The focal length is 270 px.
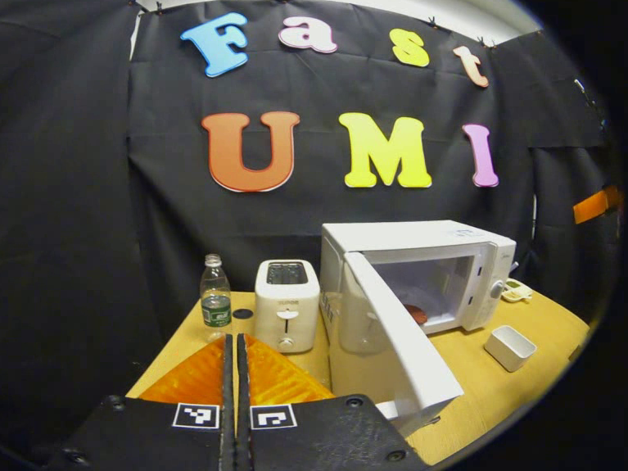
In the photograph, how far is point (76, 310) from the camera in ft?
1.491

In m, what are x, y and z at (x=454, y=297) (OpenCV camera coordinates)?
(0.334, 0.160, 0.527)

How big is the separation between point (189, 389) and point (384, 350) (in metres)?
0.162

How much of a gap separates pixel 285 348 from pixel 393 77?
3.331 ft

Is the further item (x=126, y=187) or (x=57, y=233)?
(x=126, y=187)

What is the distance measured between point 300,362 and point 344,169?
0.630 meters

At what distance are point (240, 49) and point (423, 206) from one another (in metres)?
0.882

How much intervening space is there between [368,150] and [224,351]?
83.0 centimetres

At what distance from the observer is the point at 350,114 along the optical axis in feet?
2.578

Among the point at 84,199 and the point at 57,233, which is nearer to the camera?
the point at 57,233

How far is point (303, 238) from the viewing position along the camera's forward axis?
2.635 ft

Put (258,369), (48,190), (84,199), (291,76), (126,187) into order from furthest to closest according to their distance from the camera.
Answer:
1. (291,76)
2. (126,187)
3. (84,199)
4. (48,190)
5. (258,369)

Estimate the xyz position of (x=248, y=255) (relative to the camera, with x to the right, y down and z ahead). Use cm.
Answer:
(-19.6, 6.9, 77.2)

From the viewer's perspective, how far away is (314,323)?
0.454 metres

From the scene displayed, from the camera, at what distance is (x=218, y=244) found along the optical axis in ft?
2.440

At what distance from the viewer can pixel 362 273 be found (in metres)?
0.329

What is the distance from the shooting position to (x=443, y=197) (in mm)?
886

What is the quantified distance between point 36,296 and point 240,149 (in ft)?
2.448

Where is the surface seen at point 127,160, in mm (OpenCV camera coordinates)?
(-557, -262, 618)

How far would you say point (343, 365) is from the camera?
0.323 meters

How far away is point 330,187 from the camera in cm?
80.6

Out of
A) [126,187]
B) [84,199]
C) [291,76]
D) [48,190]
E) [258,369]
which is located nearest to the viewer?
[258,369]

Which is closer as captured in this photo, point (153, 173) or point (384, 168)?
point (153, 173)
